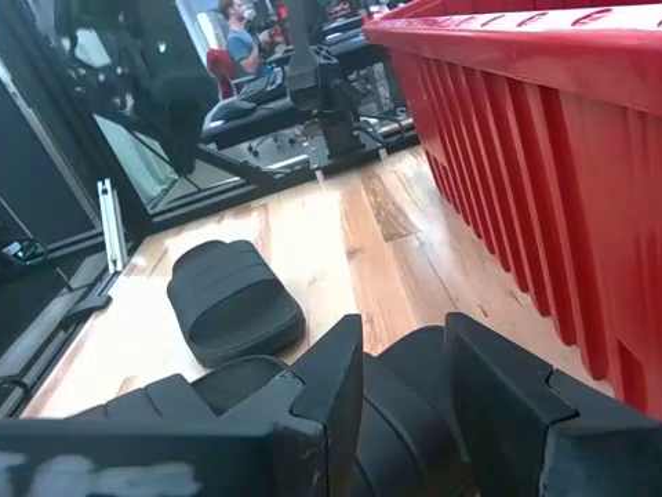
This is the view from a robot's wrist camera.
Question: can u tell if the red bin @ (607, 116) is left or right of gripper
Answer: right

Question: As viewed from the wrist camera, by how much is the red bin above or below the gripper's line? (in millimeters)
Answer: up: 46 millimetres

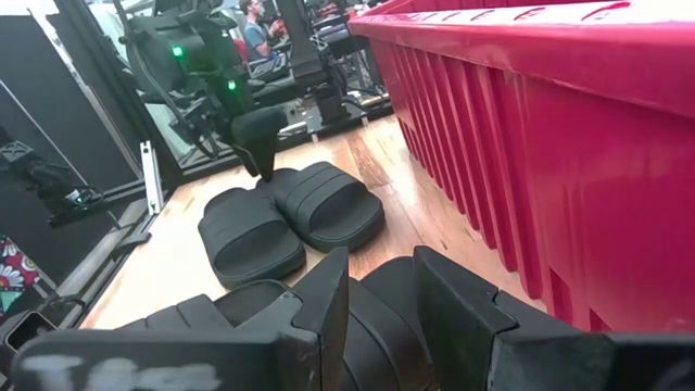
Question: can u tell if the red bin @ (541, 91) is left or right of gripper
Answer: right

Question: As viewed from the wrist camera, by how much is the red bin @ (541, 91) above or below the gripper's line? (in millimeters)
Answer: up: 46 millimetres

